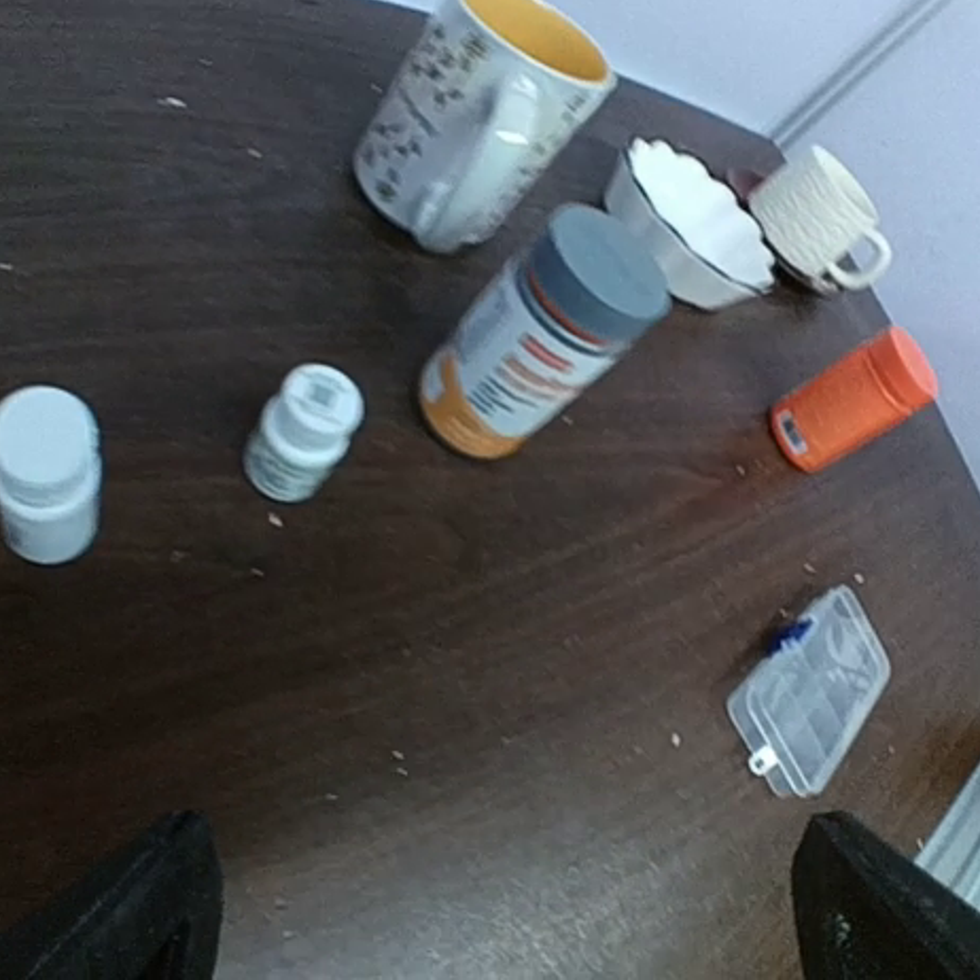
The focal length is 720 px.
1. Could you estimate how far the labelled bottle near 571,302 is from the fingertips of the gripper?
Distance is 0.18 m.
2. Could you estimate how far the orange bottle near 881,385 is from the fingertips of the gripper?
Distance is 0.39 m.
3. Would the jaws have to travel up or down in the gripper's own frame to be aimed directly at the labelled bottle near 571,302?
The gripper should go up.
